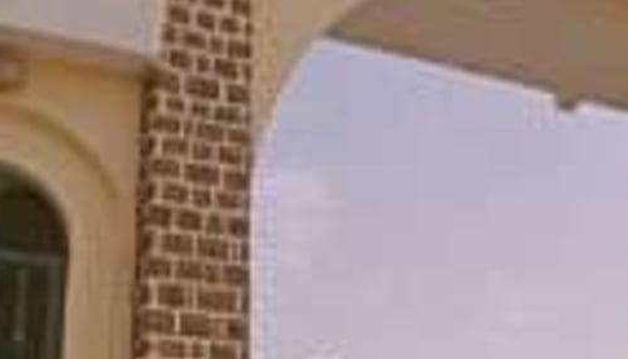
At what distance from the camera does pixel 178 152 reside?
7030mm

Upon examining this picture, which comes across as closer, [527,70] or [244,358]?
[244,358]

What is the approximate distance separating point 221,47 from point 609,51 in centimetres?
424

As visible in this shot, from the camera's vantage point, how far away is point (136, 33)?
707 cm

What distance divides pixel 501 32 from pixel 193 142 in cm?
383

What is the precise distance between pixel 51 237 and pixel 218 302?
0.97m

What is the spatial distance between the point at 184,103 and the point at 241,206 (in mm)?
634

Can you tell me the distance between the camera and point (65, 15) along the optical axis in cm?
695

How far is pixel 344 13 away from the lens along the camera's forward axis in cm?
810

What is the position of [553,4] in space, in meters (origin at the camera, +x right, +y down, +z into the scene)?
(1.77, -1.29, 9.65)

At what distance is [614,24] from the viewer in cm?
989

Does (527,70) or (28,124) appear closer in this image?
(28,124)

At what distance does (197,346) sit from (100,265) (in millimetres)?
677

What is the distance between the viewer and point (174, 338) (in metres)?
6.69

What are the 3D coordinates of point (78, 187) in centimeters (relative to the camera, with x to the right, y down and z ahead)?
(-123, 4, 700)

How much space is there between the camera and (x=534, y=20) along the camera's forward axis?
996 centimetres

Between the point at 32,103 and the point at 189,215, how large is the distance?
996mm

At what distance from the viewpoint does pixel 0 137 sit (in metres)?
6.90

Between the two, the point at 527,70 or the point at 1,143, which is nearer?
the point at 1,143

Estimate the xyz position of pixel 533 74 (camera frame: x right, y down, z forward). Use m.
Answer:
(1.84, -0.88, 10.93)

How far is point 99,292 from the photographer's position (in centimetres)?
686
